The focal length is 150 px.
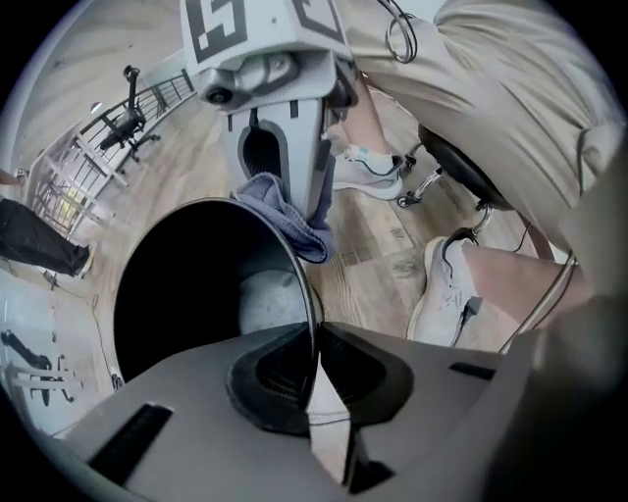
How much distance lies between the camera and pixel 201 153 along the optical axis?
61.2 cm

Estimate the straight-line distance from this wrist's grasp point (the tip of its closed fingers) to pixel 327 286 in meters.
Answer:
0.215

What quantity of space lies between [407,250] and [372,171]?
0.224 m

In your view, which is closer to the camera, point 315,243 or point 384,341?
point 384,341

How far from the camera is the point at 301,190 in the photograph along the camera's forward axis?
4.13 inches

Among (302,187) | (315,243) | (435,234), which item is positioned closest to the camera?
(302,187)

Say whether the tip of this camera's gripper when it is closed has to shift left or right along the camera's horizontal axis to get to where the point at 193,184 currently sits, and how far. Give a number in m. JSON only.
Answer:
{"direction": "left", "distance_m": 0.534}

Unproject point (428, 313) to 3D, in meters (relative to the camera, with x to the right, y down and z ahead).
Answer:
(0.222, 0.124, 0.235)

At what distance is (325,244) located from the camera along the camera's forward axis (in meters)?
0.125

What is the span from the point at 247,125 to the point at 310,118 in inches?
2.14

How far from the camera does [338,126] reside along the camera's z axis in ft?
1.957

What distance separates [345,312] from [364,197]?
321 mm

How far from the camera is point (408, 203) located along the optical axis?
0.365 metres

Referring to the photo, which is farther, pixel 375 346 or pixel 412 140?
pixel 412 140

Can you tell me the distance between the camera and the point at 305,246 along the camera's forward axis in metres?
0.130

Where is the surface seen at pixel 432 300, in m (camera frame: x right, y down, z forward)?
(0.230, 0.099, 0.238)

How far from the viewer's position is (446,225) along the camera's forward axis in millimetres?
359

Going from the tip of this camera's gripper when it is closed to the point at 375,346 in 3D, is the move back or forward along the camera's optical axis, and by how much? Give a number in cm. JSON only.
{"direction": "back", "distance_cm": 4.6}

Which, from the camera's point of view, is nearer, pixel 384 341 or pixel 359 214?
pixel 384 341

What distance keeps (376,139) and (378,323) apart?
0.433m

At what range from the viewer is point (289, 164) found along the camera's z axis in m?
0.097

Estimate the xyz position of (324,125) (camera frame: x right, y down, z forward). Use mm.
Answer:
(6, -86, 83)

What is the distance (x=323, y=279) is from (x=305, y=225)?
0.232 meters

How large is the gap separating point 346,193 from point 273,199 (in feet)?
1.169

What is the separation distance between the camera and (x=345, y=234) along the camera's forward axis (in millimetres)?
369

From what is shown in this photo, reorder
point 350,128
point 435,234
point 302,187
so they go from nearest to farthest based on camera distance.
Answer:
point 302,187
point 350,128
point 435,234

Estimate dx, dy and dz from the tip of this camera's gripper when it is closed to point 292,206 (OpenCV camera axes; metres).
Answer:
(-0.026, -0.089, 0.005)
